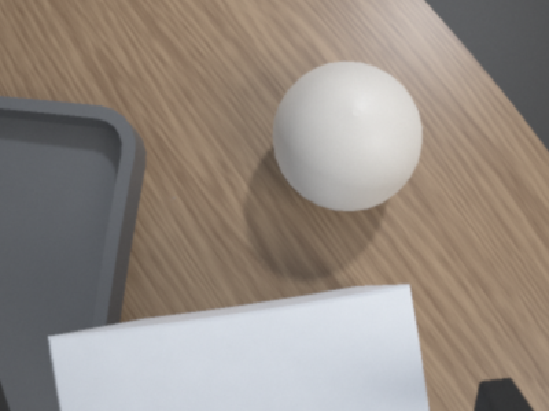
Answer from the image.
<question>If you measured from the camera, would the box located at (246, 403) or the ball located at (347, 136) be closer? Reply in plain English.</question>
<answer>The box is the nearer one.</answer>
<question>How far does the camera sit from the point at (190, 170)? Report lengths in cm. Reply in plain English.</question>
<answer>Roughly 22.0 centimeters.</answer>
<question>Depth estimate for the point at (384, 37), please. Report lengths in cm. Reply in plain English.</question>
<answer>Its depth is about 22.8 centimeters.</answer>
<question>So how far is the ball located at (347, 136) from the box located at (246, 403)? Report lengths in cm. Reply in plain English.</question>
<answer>That's roughly 8.8 centimeters.</answer>
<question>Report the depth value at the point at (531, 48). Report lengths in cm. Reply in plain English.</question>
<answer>Somewhere near 22.7 centimeters.</answer>
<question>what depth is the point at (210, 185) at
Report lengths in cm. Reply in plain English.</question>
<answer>The camera is 21.9 centimeters from the point at (210, 185).</answer>
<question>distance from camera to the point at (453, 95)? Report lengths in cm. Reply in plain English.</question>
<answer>Depth: 22.3 centimeters.</answer>
